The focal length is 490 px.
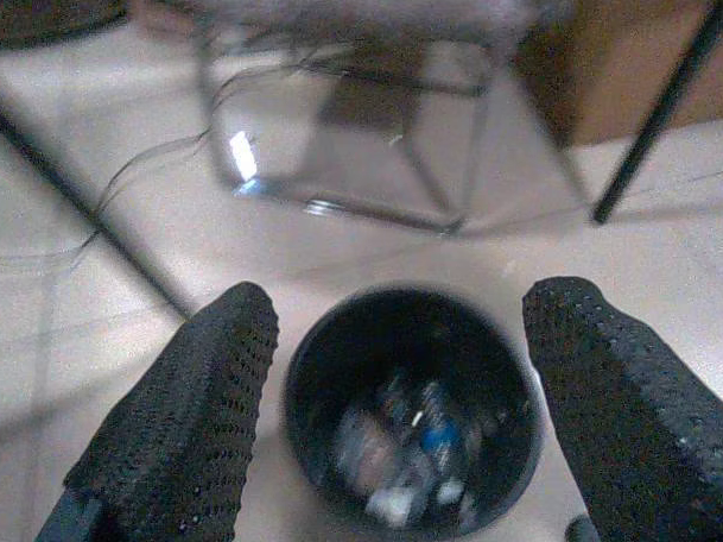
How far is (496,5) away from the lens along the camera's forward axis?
491 millimetres

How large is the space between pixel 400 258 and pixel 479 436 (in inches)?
12.63

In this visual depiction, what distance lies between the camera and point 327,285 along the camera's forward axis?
0.80 meters

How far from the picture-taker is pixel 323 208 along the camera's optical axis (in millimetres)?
866

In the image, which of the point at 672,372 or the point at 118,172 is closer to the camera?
the point at 672,372

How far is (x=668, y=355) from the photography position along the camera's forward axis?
0.228ft

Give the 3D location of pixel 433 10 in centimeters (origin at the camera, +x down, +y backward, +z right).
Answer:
(-27.3, -50.3, 7.5)

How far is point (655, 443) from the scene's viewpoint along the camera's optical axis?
2.41 inches

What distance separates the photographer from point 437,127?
3.084 feet

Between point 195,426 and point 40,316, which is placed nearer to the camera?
point 195,426

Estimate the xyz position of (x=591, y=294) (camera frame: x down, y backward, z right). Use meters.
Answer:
(0.004, -0.088, 0.042)

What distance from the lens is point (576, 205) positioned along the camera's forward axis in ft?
2.79

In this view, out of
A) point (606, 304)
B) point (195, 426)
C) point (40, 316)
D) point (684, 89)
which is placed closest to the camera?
point (195, 426)

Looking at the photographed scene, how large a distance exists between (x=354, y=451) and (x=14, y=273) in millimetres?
673

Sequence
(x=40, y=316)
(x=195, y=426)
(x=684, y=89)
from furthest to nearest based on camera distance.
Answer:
1. (x=40, y=316)
2. (x=684, y=89)
3. (x=195, y=426)

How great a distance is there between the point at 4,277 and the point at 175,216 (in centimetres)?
30.7

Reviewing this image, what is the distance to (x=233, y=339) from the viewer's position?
0.08m

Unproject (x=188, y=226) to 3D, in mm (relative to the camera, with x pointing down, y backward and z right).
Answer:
(-79, -861, -310)

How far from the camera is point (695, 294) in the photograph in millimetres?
768

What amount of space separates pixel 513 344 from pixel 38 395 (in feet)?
2.31

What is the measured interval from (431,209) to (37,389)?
69.7 centimetres

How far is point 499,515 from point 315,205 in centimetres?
59.3

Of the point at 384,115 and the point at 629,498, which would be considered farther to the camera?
the point at 384,115
